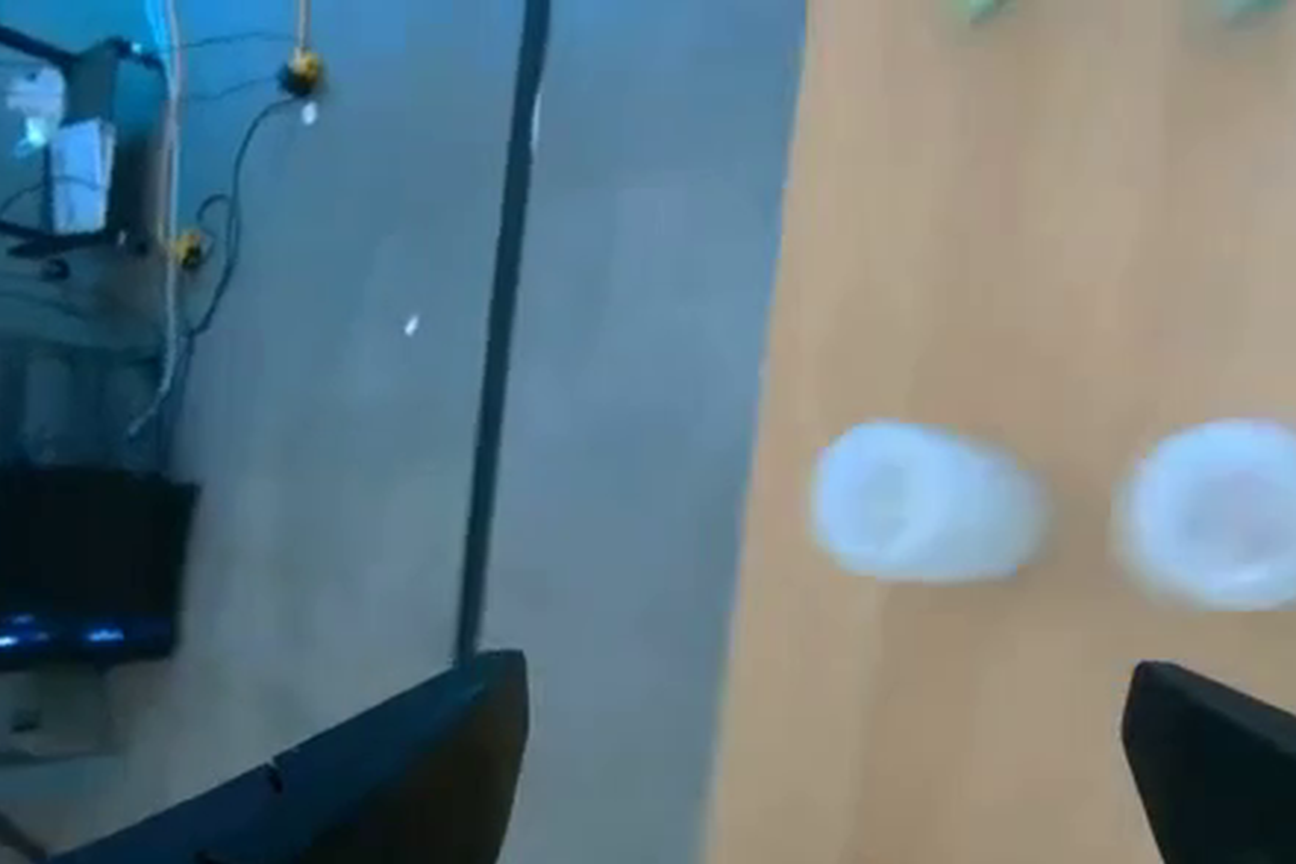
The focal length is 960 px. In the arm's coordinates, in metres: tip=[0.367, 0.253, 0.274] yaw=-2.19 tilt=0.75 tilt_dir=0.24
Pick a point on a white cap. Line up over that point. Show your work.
White cap: pixel (1235, 509)
Spot straight below the gripper: (1129, 676)
Offset right in the image ≈ 0.032 m
Offset up in the image ≈ 0.029 m
Image right, in the arm's axes = (cos(yaw), sin(yaw)) = (cos(-2.19), sin(-2.19)) = (-0.580, -0.814)
Image up, in the arm's axes = (-sin(yaw), cos(yaw)) = (0.814, -0.580)
Move = offset right × image right + offset up × image up = 0.032 × (-0.580, -0.814) + 0.029 × (0.814, -0.580) = (0.005, -0.043) m
New position = tip + move = (0.367, 0.253) + (0.005, -0.043) = (0.372, 0.210) m
Length of the move = √(0.005² + (-0.043)²) = 0.043 m
Lined up before the move (within 0.02 m)? 0.043 ≥ 0.02, so no
